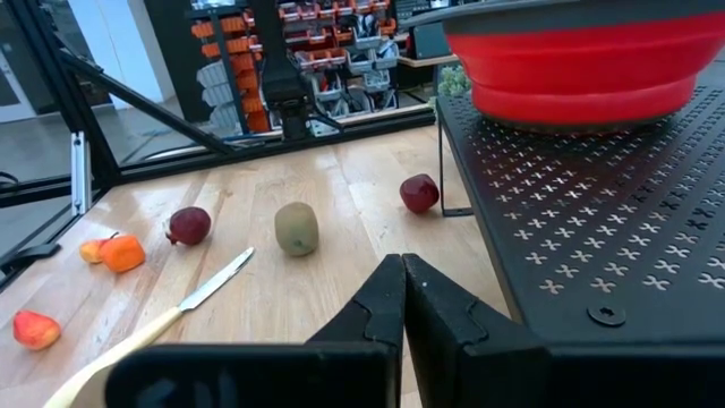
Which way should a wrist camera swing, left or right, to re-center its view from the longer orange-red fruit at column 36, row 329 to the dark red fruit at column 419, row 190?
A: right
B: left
A
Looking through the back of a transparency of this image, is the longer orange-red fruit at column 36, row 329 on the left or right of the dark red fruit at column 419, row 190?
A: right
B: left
A
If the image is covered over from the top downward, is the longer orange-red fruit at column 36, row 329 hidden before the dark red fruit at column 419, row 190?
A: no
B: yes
A
